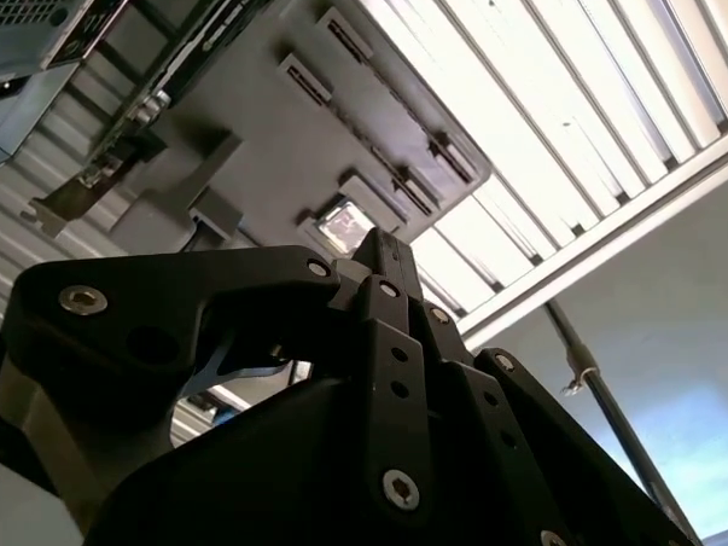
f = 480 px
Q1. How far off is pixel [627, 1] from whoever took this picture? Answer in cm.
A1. The camera is 29 centimetres from pixel [627, 1].

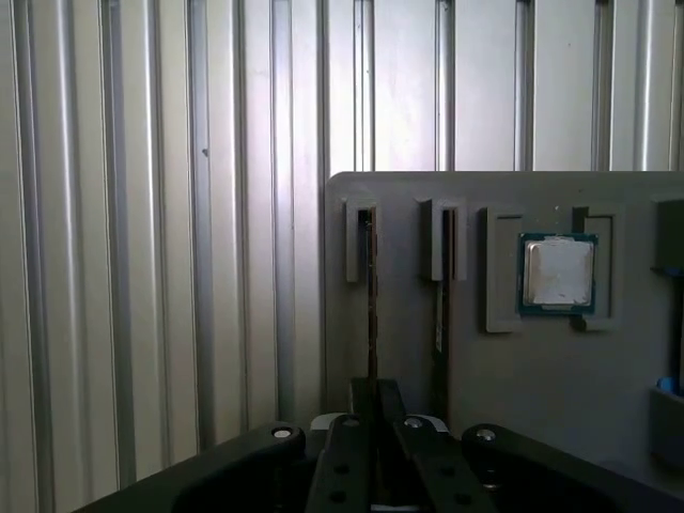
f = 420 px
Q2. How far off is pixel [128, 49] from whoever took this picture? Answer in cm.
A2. The camera is 20 centimetres from pixel [128, 49].

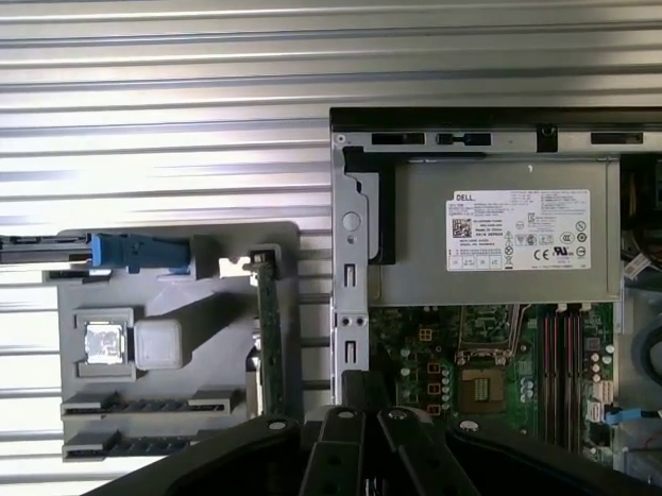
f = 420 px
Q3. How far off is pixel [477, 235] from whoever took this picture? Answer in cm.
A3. The camera is 22 centimetres from pixel [477, 235].

